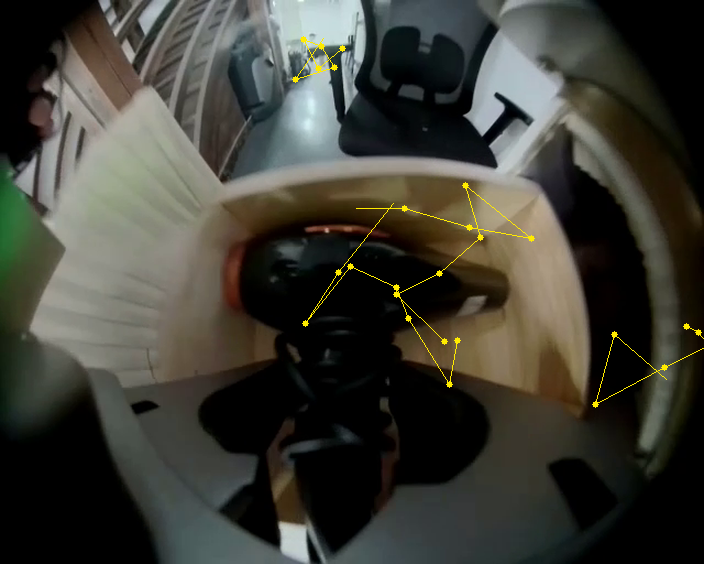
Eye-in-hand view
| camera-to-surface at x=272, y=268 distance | 10.3cm |
